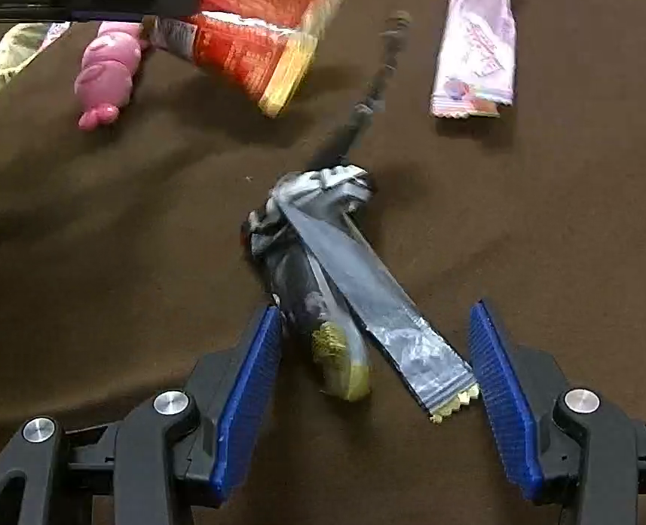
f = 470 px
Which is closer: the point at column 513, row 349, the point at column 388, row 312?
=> the point at column 513, row 349
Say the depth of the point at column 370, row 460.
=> roughly 11.6 cm
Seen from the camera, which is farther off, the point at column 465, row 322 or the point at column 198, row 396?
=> the point at column 465, row 322
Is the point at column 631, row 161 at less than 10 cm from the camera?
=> no
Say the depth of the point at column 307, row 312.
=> roughly 13.0 cm
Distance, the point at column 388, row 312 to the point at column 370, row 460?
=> roughly 4.2 cm
